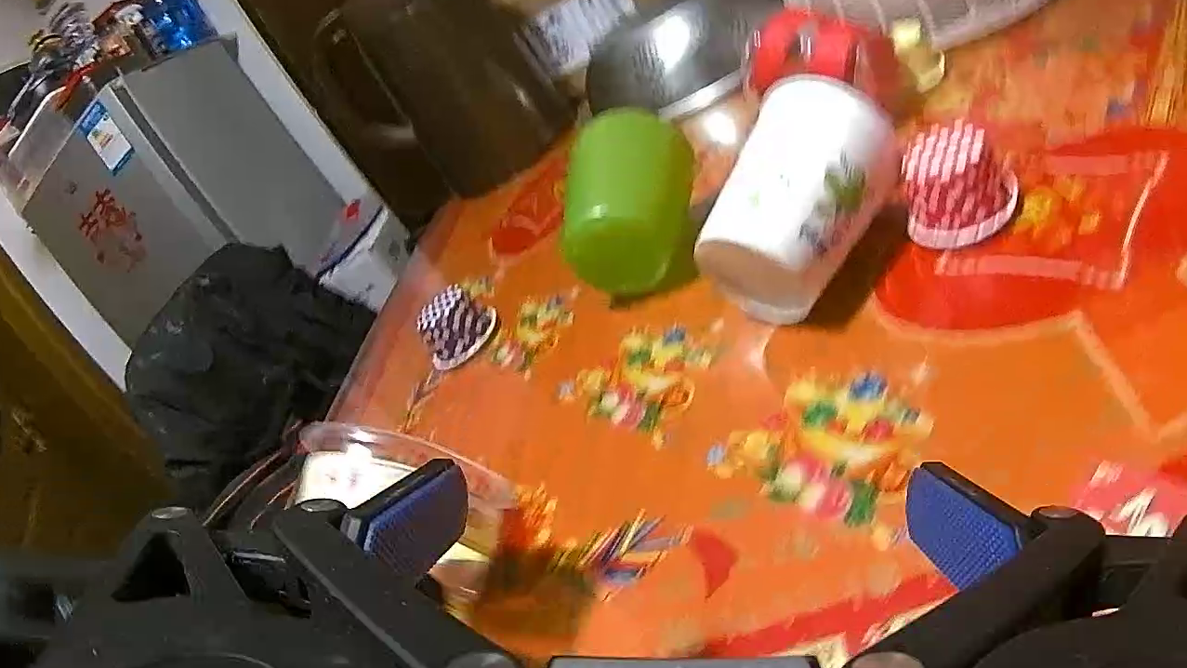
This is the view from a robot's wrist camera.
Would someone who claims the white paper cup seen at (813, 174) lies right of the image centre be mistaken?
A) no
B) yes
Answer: A
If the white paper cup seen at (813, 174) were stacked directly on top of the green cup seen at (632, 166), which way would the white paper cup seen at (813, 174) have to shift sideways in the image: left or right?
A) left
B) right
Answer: A
